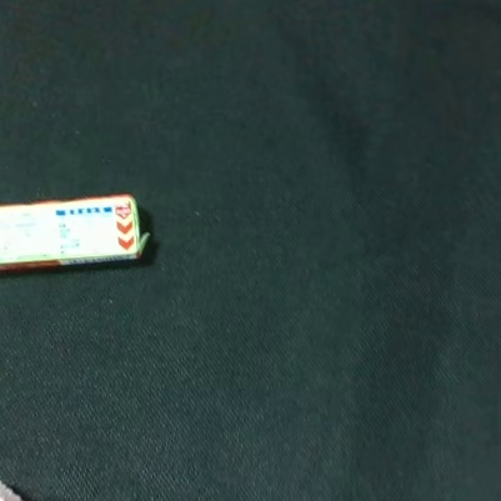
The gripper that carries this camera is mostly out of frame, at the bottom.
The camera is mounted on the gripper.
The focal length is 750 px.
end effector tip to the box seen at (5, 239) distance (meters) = 0.280
